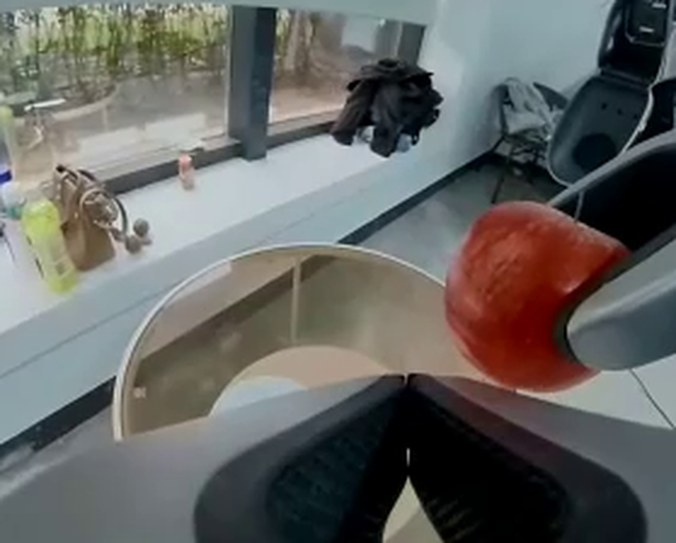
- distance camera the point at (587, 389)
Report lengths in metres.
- 1.167 metres
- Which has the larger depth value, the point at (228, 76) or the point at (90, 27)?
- the point at (228, 76)
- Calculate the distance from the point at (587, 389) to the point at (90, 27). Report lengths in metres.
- 1.947 metres
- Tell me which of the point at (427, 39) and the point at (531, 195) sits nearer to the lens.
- the point at (427, 39)
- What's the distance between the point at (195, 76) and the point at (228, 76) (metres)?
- 0.115 metres
